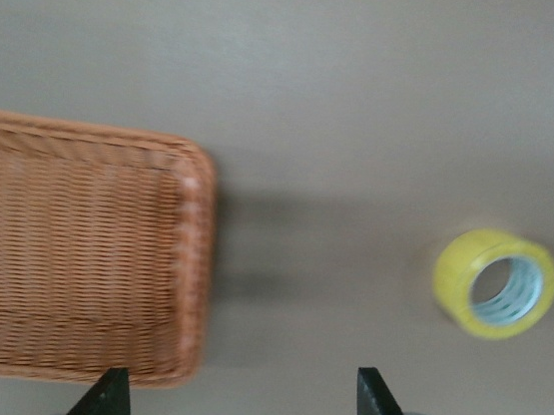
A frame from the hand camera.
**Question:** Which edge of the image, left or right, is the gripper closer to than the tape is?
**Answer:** left

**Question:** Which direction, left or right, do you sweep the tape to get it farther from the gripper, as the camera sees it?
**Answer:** right

